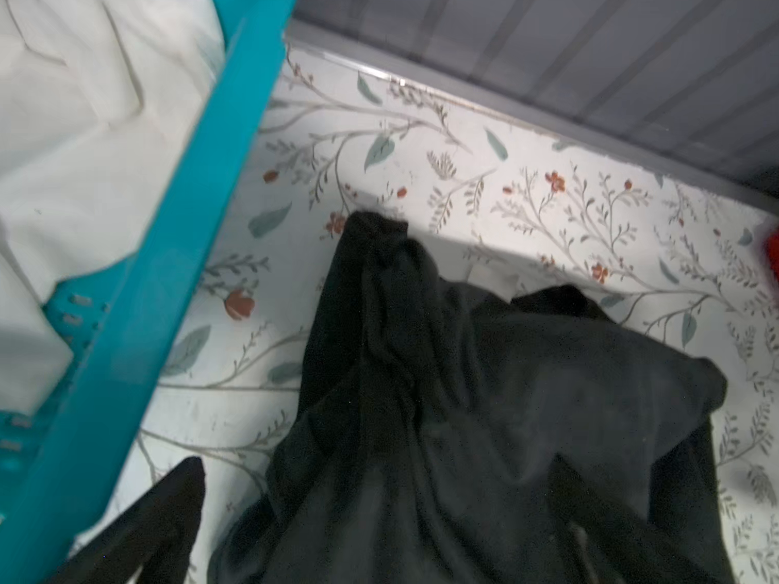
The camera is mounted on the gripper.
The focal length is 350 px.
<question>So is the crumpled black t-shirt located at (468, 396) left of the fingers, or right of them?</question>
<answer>Right</answer>
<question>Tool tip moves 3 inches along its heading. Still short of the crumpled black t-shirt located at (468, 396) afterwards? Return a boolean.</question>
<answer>False</answer>
